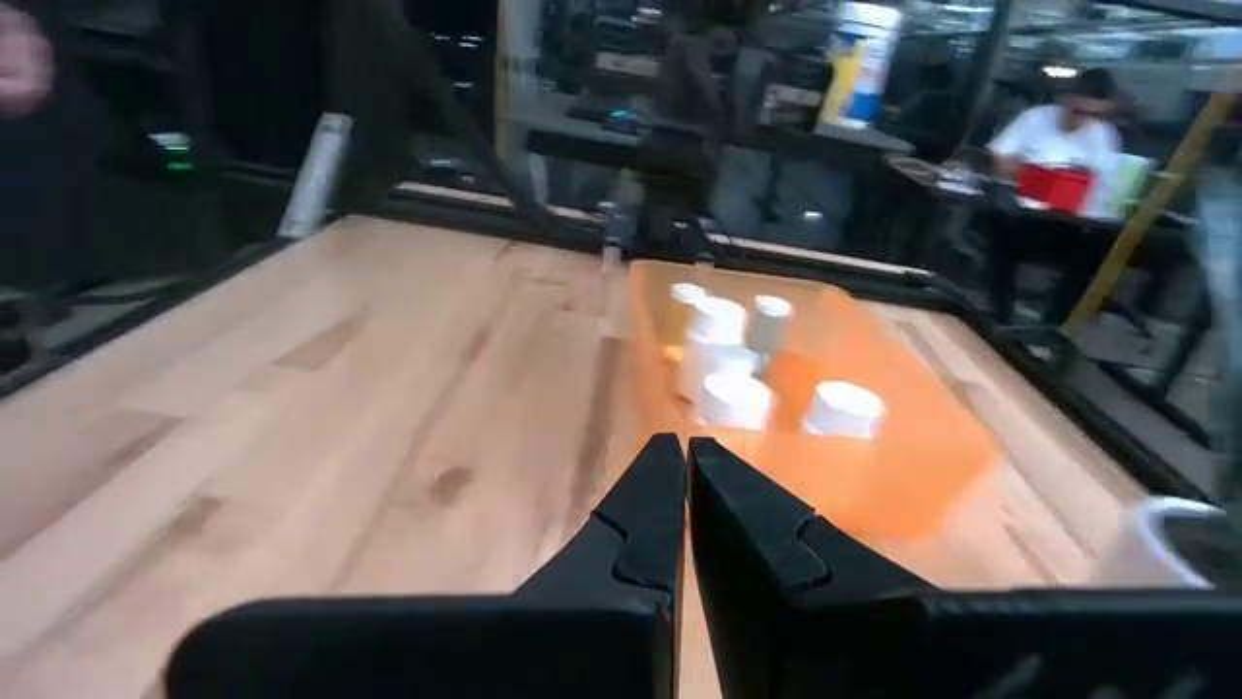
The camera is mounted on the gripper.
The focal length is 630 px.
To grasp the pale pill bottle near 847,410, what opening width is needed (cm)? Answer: Around 4 cm across.
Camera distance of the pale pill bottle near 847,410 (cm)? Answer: Maybe 34 cm.
